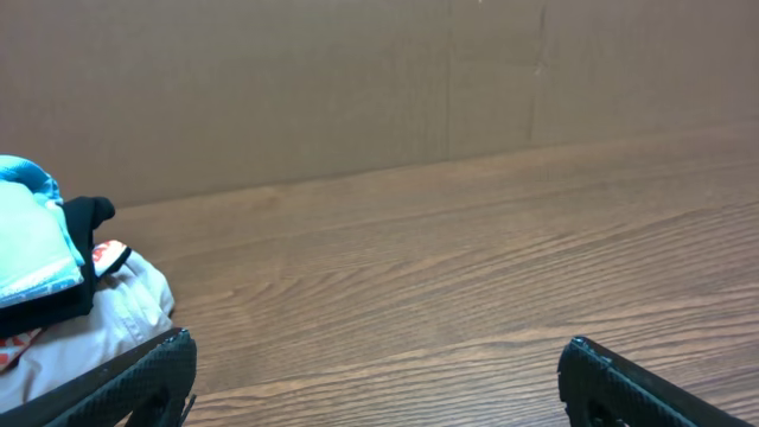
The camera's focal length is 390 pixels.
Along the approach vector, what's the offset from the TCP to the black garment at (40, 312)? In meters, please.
0.110 m
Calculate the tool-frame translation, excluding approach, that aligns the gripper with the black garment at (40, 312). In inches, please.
8.1 in to the left; 3.3 in down
